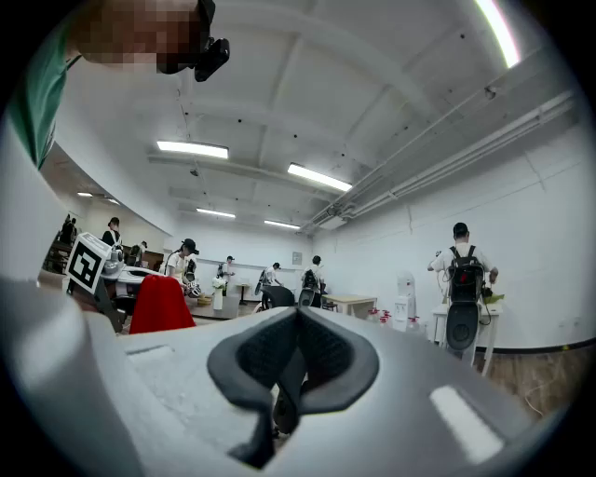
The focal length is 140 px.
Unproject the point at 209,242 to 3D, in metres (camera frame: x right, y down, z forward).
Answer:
(-3.578, 0.238, 5.049)

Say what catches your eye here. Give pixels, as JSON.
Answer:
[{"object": "garment", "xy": [160, 306]}]

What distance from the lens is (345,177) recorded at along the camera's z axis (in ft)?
11.482

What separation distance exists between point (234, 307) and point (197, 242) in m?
4.638

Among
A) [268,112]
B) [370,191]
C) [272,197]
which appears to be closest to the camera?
[268,112]

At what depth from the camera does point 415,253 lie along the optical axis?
2307 millimetres

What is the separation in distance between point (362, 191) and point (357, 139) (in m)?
1.285

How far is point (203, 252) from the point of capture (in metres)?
4.882

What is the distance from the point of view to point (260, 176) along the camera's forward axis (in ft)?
10.891

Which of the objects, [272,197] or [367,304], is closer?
[367,304]

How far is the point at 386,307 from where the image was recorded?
2.643 meters

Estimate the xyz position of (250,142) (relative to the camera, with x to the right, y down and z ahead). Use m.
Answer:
(-1.031, -2.012, 2.563)

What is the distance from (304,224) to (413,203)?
357.4 centimetres

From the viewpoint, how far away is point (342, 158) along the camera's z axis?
2924mm

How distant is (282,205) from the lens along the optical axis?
4887mm

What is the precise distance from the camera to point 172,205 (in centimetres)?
410.6

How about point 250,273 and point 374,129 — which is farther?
point 250,273

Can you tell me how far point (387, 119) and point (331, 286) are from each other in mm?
4844
